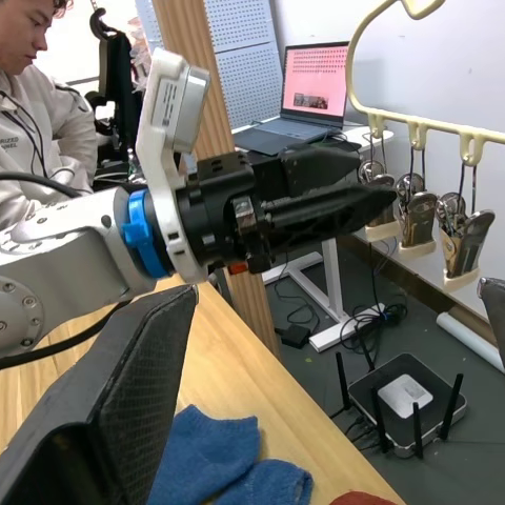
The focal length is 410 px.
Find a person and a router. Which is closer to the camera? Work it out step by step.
Person: pixel (20, 95), depth: about 89.6 cm
Router: pixel (405, 394), depth: about 101.2 cm
Compare the depths: 89.6 < 101.2
Closer to the camera: person
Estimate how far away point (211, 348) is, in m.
0.444
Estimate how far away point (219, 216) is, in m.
0.210
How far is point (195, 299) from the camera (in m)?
0.103
